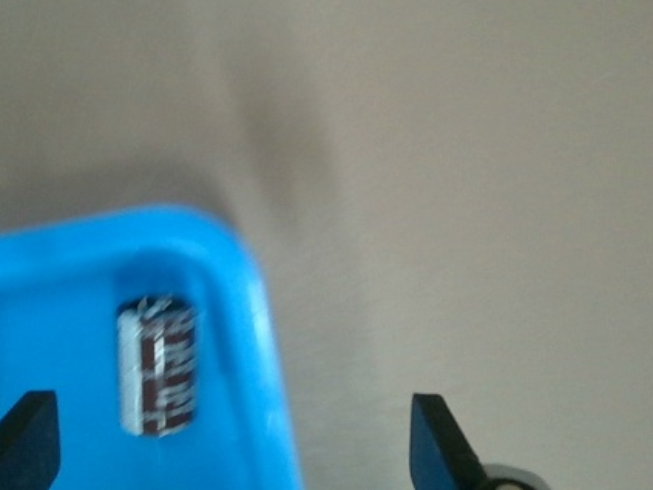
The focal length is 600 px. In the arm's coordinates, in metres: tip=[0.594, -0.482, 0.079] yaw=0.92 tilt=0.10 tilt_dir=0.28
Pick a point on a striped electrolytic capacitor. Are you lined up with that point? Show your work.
Striped electrolytic capacitor: at (161, 365)
Going straight down, the gripper lands at: (231, 353)
Offset right in the picture ≈ -0.024 m
Offset up in the picture ≈ -0.001 m
Picture right, in the arm's axes = (cos(yaw), sin(yaw)) = (cos(0.92), sin(0.92)) = (0.606, 0.796)
Picture up, in the arm's axes = (-sin(yaw), cos(yaw)) = (-0.796, 0.606)
Move = offset right × picture right + offset up × picture up = -0.024 × (0.606, 0.796) + (-0.001) × (-0.796, 0.606) = (-0.014, -0.020) m
Target = tip + move = (0.594, -0.482) + (-0.014, -0.020) = (0.580, -0.502) m
Length of the move = √((-0.014)² + (-0.020)²) = 0.024 m
Lined up (within 0.02 m)? 0.024 ≥ 0.02, so no
